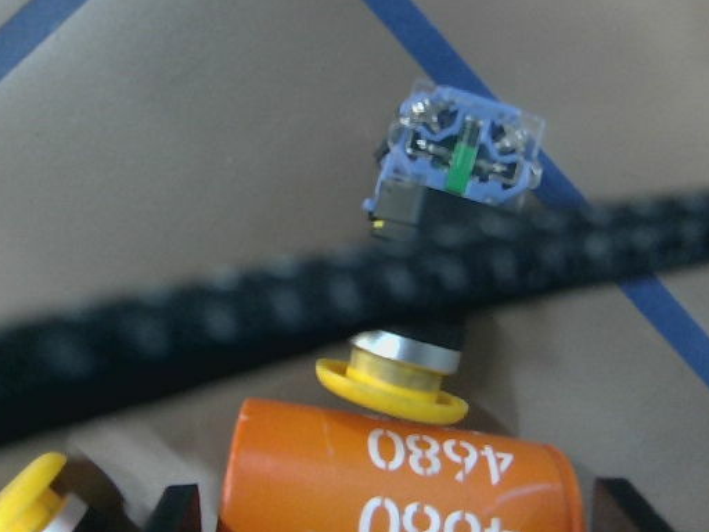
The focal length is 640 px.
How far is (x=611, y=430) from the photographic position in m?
0.19

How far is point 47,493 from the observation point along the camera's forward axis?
0.15 metres

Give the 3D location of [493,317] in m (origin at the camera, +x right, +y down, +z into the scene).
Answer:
(0.040, 0.015, 0.184)

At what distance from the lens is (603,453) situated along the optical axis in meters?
0.19

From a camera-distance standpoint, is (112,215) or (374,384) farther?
(112,215)

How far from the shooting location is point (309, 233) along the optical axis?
17.8 cm

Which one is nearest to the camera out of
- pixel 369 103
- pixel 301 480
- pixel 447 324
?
pixel 301 480

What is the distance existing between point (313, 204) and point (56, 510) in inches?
3.95

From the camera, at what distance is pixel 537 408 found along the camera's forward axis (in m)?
0.19

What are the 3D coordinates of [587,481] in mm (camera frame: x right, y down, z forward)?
(68, 63, 188)

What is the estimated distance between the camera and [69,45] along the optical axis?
6.70 inches

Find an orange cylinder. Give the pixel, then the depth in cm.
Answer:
(400, 514), 13.5 cm

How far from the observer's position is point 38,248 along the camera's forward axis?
17.2 centimetres

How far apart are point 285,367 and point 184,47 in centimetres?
9.2

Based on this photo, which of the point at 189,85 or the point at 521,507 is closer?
the point at 521,507

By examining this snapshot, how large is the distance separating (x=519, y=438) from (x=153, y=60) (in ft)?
0.48

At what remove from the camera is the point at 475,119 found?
6.04 inches

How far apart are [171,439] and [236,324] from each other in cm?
3.7
